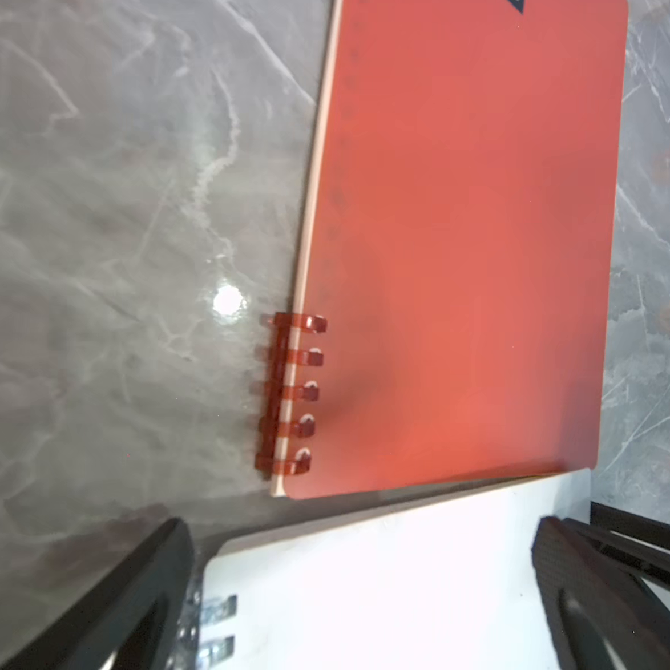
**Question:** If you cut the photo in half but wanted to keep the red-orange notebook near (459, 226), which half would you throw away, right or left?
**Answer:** left

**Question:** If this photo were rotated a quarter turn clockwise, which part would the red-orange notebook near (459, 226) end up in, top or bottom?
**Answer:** bottom

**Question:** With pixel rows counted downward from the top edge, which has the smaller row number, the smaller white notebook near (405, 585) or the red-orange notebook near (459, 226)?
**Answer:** the red-orange notebook

